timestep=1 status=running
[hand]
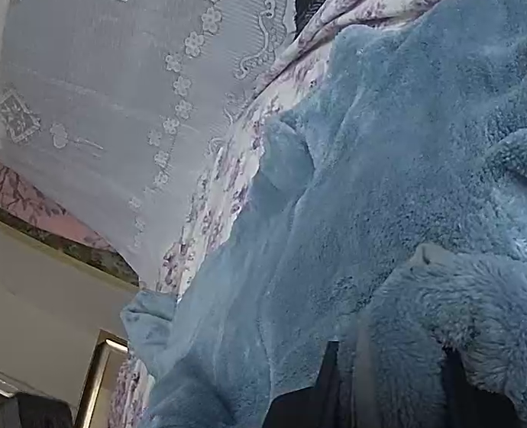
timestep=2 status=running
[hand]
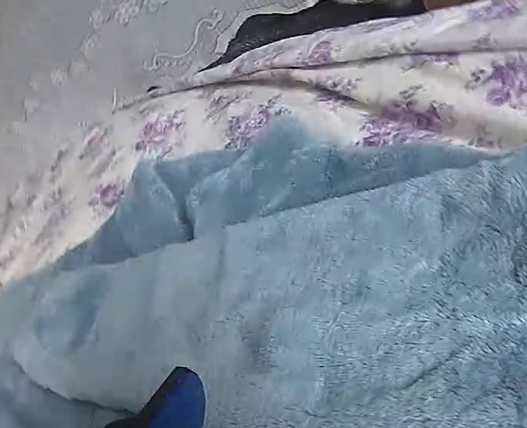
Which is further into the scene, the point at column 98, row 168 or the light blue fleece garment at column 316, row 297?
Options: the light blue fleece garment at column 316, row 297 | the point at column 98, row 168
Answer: the point at column 98, row 168
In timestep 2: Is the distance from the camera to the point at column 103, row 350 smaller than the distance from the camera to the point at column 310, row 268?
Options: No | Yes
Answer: No
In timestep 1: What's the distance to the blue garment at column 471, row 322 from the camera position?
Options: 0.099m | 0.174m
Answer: 0.099m
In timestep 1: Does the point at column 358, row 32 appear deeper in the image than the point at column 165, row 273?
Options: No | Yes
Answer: No
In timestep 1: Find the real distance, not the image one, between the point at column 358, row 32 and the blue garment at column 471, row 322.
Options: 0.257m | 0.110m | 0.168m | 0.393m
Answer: 0.257m
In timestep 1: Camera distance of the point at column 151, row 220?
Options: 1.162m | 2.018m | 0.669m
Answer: 1.162m
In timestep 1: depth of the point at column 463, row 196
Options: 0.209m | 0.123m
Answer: 0.123m
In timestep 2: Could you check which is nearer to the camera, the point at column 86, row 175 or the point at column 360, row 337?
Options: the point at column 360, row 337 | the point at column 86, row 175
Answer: the point at column 360, row 337
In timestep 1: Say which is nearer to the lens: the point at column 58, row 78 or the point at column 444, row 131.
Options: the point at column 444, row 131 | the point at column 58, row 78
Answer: the point at column 444, row 131
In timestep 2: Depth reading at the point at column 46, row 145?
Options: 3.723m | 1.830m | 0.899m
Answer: 0.899m
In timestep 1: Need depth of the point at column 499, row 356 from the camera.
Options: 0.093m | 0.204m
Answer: 0.093m
